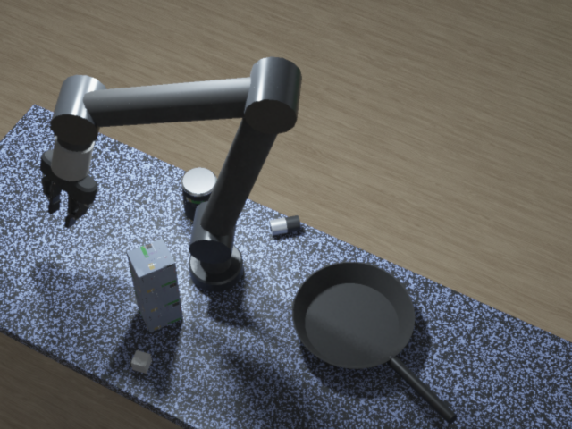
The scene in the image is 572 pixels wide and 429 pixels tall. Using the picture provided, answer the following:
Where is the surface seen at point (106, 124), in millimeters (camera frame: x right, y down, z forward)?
(-309, -155, 1712)

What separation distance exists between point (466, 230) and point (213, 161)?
0.781m

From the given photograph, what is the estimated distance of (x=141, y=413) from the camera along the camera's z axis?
2522mm

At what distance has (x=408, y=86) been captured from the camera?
10.452ft

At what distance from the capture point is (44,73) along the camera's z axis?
3.194 m

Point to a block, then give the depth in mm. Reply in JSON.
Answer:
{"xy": [141, 361], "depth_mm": 1884}

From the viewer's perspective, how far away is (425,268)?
2.786 metres

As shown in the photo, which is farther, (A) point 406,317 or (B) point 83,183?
(A) point 406,317

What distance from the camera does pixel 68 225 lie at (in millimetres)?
1916

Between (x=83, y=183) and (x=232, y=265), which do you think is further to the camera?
(x=232, y=265)

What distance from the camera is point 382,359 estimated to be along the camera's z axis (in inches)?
74.80

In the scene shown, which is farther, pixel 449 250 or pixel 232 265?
pixel 449 250

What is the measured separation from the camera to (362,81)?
3194 millimetres

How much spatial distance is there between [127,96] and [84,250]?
49.9cm

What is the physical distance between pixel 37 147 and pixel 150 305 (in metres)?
0.559

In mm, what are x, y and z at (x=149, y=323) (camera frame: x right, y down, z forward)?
(-264, 212, 1927)

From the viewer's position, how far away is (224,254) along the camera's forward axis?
1.903 metres

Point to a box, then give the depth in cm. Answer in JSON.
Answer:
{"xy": [155, 284], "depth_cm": 182.9}

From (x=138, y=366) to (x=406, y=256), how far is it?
3.691ft
